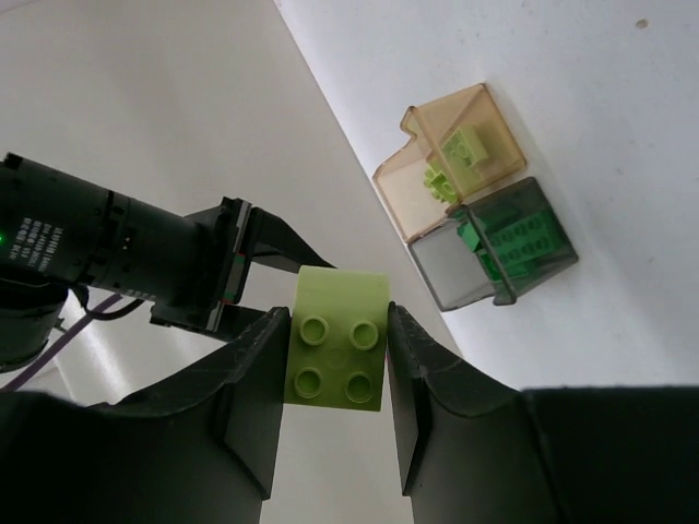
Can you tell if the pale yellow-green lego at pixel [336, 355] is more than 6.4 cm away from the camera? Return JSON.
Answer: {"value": true}
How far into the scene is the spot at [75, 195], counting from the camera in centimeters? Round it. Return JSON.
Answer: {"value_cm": 22}
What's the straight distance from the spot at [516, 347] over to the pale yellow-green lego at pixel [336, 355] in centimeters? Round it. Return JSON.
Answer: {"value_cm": 39}
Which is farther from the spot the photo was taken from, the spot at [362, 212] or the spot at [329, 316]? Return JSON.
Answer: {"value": "spot at [362, 212]"}
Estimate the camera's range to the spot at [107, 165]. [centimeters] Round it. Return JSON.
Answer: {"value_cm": 64}
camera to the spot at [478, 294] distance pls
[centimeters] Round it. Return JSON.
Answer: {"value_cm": 43}
